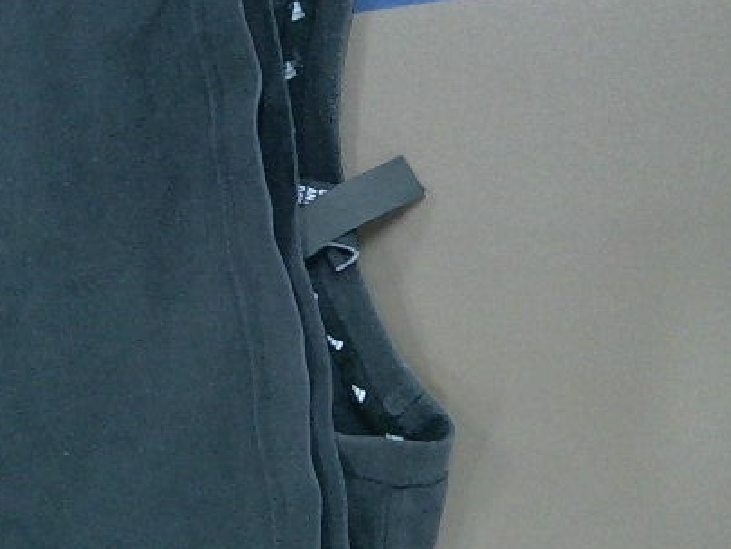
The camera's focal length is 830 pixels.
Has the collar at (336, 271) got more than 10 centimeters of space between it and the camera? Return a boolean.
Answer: True
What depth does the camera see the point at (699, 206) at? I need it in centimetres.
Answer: 26.9 centimeters
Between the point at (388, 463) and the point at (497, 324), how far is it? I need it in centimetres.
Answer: 5.8 centimeters
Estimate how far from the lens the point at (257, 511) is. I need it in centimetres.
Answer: 29.0 centimeters
